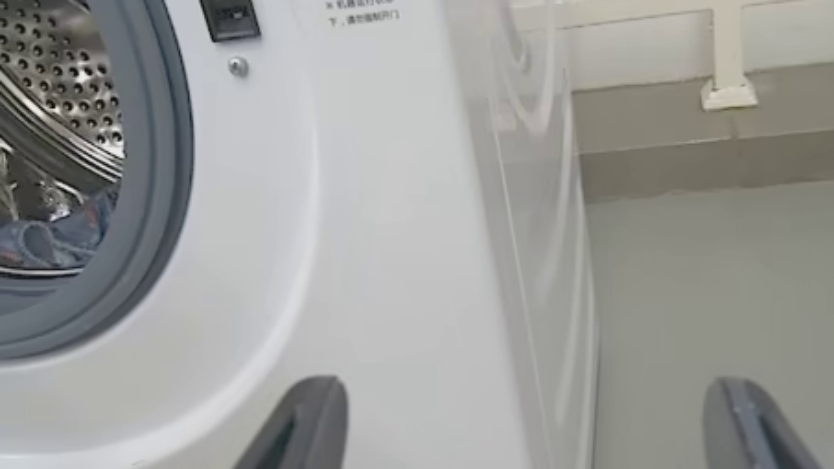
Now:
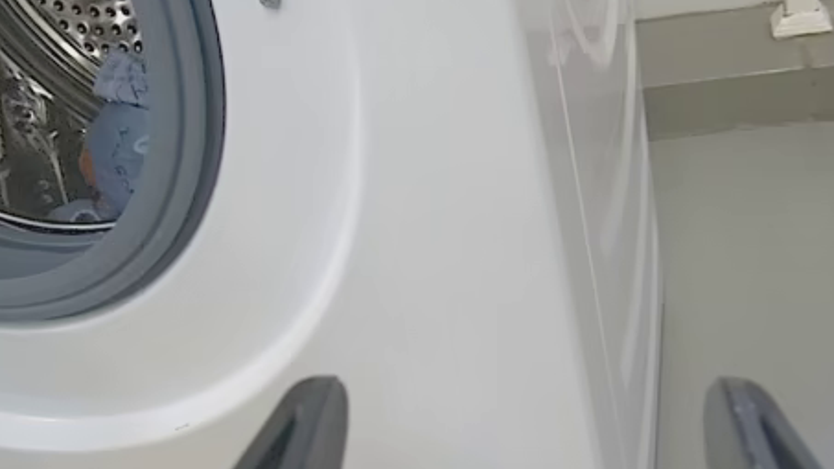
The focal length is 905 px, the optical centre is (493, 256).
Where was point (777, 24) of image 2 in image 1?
[707, 98]
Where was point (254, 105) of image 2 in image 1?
[220, 161]
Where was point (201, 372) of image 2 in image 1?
[157, 410]
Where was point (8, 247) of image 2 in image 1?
out of view
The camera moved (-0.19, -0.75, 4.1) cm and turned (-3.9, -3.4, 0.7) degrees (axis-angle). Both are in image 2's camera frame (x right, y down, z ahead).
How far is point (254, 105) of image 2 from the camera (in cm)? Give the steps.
Same point in image 1: (220, 161)
Lens distortion: small
Corrected for the turn = (220, 161) rotated by (3.9, 3.4, -0.7) degrees = (274, 103)
Disparity in x = 274 − 254 = 20 px
Pixels from centre = 274 − 493 = -219 px
Depth = (focal length × move right − pixels from centre × move ahead) / disparity = (905 × (-0.19) − (-219) × 4.1) / 20 = (-171.95 − (-897.9)) / 20 = 725.95 / 20 = 36.3 cm
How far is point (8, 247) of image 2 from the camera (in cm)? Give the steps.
Same point in image 1: out of view, so can't triangulate
Depth by eye ≈ 48.3 cm
